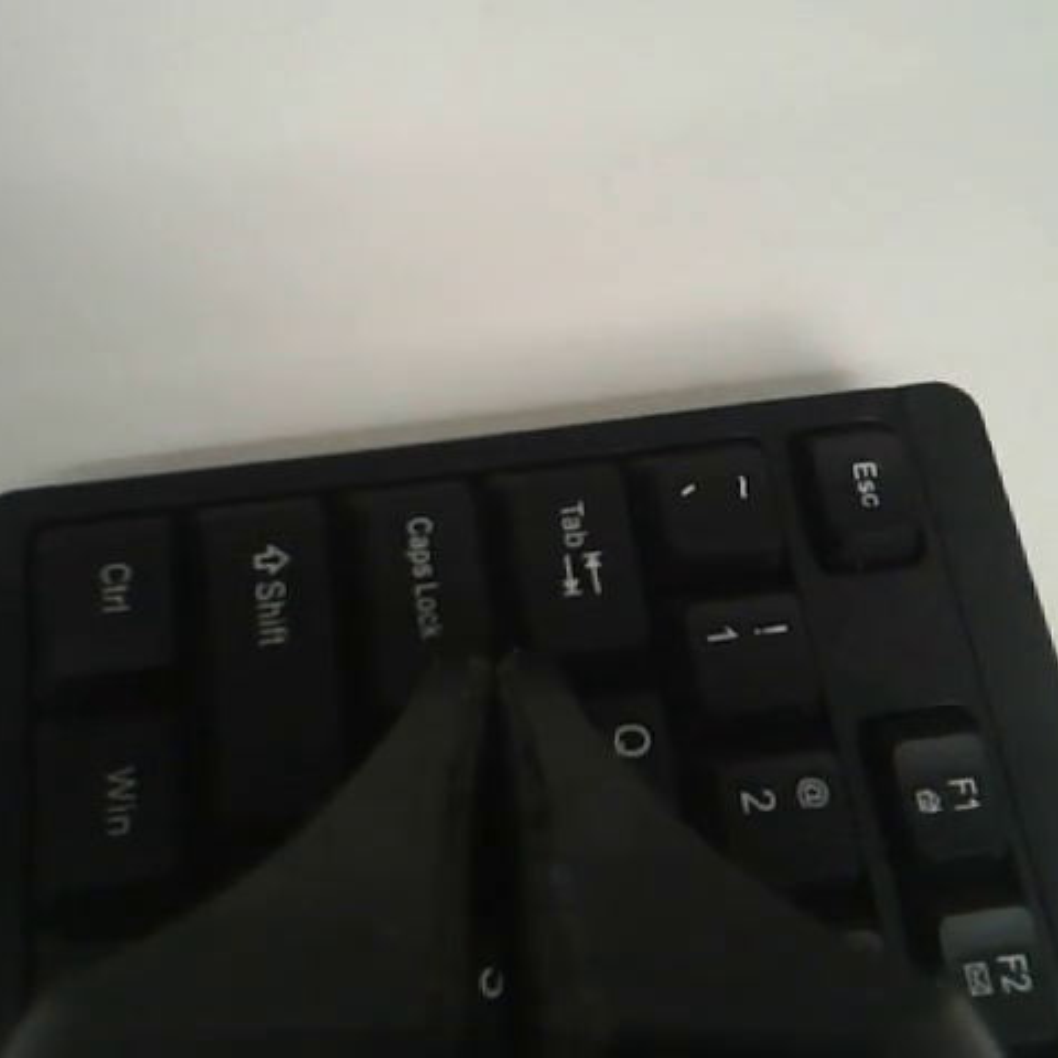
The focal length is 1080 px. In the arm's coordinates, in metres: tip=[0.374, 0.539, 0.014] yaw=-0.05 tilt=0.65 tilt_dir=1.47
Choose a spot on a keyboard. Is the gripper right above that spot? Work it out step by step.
Keyboard: pixel (779, 596)
Going straight down, the gripper lands at: (477, 794)
Gap right in the image ≈ 0.036 m
Gap up in the image ≈ 0.024 m
Image right, in the arm's axes = (cos(yaw), sin(yaw)) = (cos(-0.05), sin(-0.05)) = (0.999, -0.050)
Image up, in the arm's axes = (-sin(yaw), cos(yaw)) = (0.050, 0.999)
Move = gap right × image right + gap up × image up = 0.036 × (0.999, -0.050) + 0.024 × (0.050, 0.999) = (0.037, 0.022) m
Goal = tip + move = (0.374, 0.539) + (0.037, 0.022) = (0.411, 0.561) m
Length of the move = √(0.037² + 0.022²) = 0.043 m
Lined up (within 0.02 m)? 0.043 ≥ 0.02, so no
